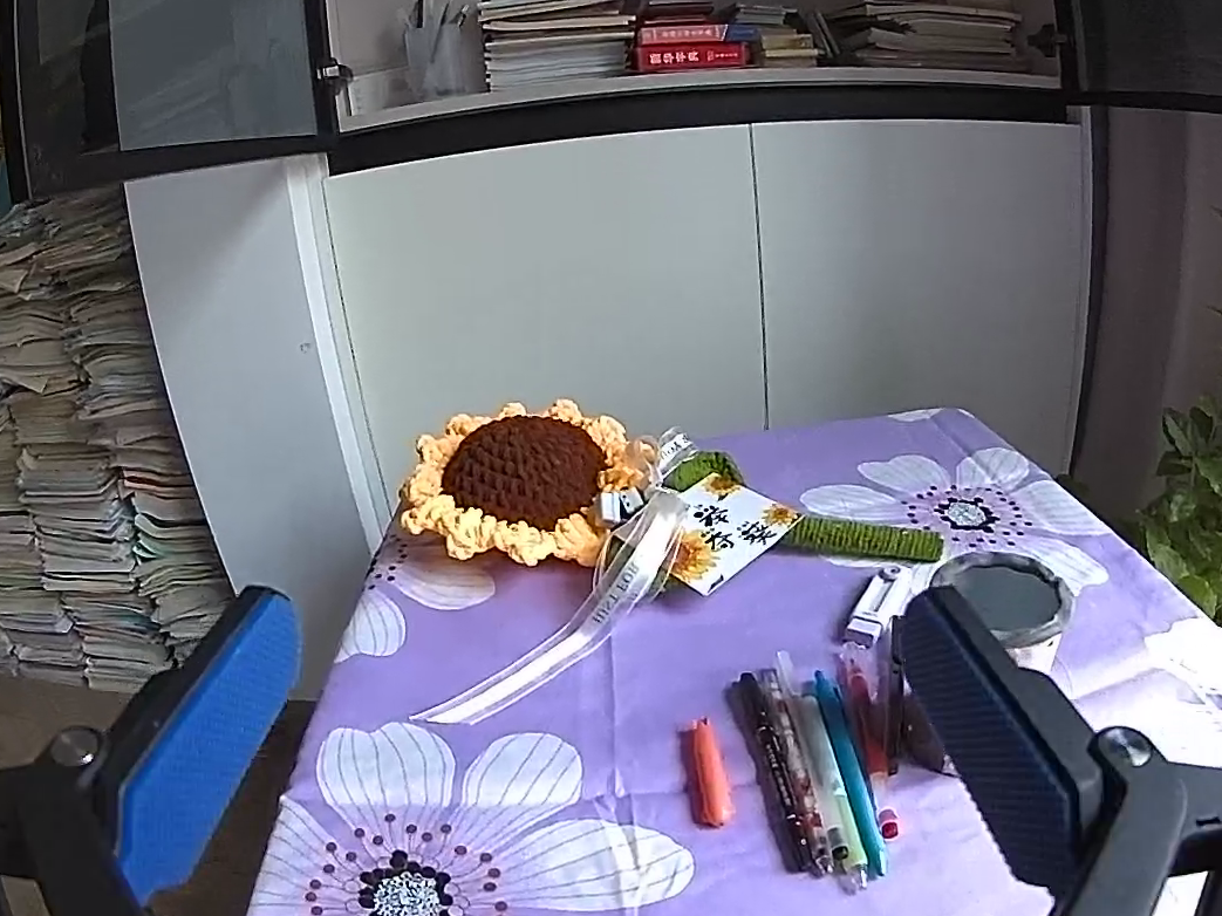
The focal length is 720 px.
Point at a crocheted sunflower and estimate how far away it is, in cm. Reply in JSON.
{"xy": [511, 480], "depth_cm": 53.0}
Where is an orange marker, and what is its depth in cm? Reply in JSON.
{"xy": [712, 802], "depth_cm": 30.0}
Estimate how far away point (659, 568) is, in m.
0.46
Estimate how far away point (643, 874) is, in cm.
27.2
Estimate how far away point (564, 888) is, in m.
0.27
